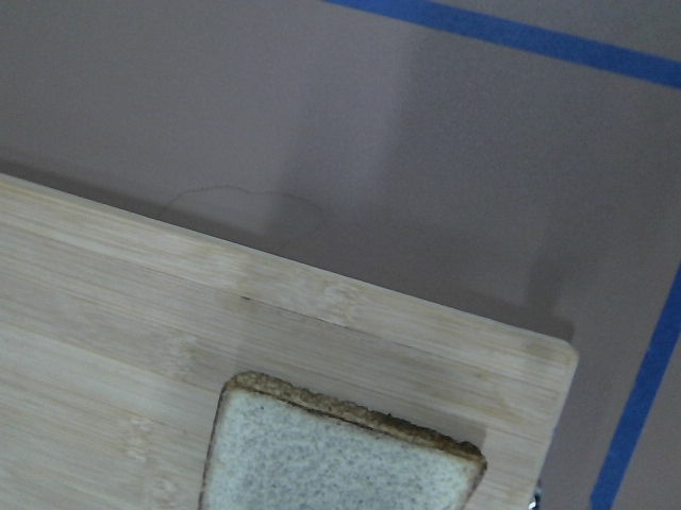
What's the distance from my viewpoint to the spot at pixel (88, 200)? About 22.5 cm
How far into the scene is the spot at pixel (109, 483), counting from the camera? About 23.1 cm
the depth at the spot at pixel (527, 459)? About 20.2 cm
Need depth of the spot at pixel (117, 362) from the camera. About 22.4 cm
